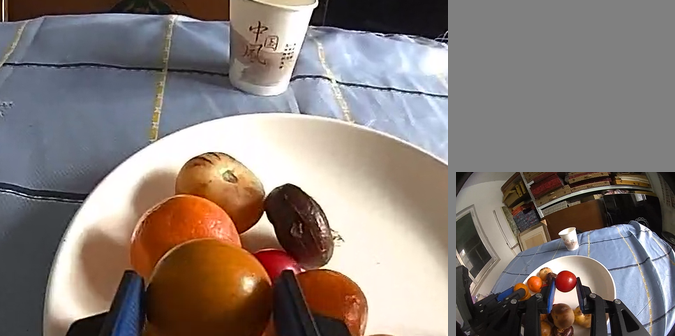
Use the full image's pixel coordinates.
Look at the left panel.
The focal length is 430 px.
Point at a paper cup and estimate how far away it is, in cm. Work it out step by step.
Location: (270, 46)
Opposite edges: (229, 37), (305, 37)
Apparent size = 305 - 229 = 76 px
True size ≈ 6.1 cm
Distance = focal length * true size / apparent size = 430 * 6.1 / 76 = 34.5 cm
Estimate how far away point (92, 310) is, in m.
0.17
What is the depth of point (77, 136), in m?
0.29
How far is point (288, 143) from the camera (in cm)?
25.9
